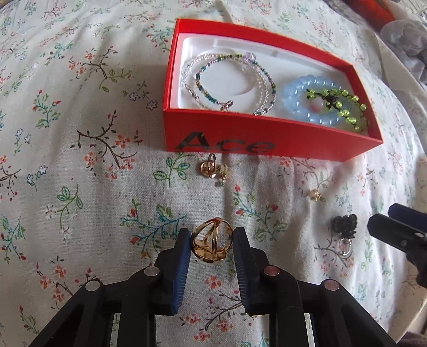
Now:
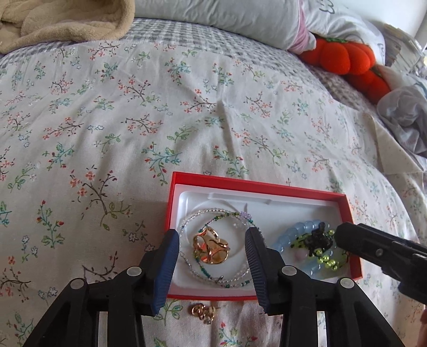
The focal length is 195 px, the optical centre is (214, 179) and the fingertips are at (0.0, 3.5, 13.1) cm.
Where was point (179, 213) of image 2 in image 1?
[183, 57]
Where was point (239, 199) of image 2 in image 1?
[245, 48]
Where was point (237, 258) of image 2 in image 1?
[247, 96]
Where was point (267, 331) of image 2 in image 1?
[289, 198]
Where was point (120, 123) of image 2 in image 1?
[119, 19]
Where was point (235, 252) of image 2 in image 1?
[244, 91]
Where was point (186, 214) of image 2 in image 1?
[191, 58]
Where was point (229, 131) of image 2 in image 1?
[229, 16]
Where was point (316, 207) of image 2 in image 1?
[325, 70]
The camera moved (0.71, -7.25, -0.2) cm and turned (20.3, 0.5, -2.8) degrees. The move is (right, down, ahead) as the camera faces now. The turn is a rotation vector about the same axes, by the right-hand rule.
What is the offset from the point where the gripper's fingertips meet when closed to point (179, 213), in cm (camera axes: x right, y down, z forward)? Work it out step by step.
Match in image 1: (183, 57)
Lens distortion: too large to triangulate
Depth by eye ≈ 14.7 cm
Right of the camera = (x - centre x) · depth / focal length = (179 - 214) · 14.7 / 195 = -2.6 cm
Down from the camera = (y - centre y) · depth / focal length = (213 - 179) · 14.7 / 195 = 2.6 cm
From the fingertips = (right, down, depth) - fingertips = (-2.6, 2.6, 14.7) - (0.0, 3.5, 13.1) = (-2.6, -0.9, 1.6) cm
Between the fingers? no
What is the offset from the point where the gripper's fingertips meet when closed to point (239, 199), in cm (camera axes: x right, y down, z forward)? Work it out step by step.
Match in image 1: (245, 48)
Lens distortion: too large to triangulate
Depth by eye ≈ 16.6 cm
Right of the camera = (x - centre x) · depth / focal length = (239 - 214) · 16.6 / 195 = 2.1 cm
Down from the camera = (y - centre y) · depth / focal length = (199 - 179) · 16.6 / 195 = 1.7 cm
From the fingertips = (right, down, depth) - fingertips = (2.1, 1.7, 16.6) - (0.0, 3.5, 13.1) = (2.1, -1.8, 3.5) cm
Between the fingers? no
